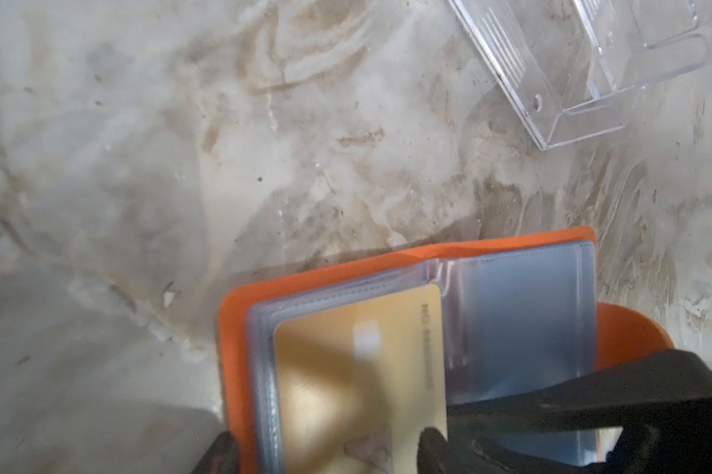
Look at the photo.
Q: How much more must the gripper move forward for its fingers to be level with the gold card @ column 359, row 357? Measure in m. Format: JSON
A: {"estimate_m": 0.018}
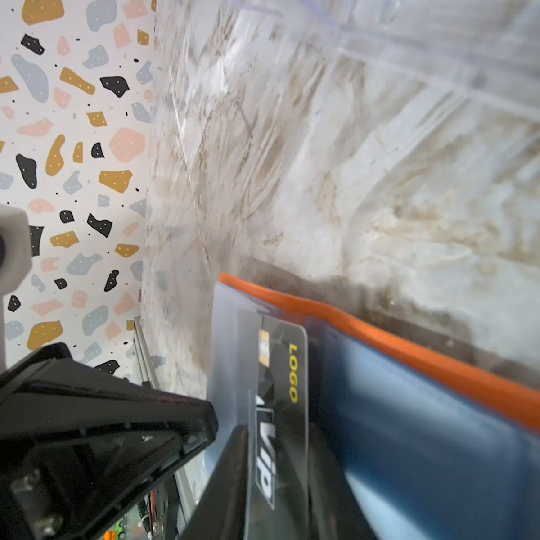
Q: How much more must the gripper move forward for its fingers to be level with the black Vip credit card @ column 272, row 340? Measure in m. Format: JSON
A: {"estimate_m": 0.016}
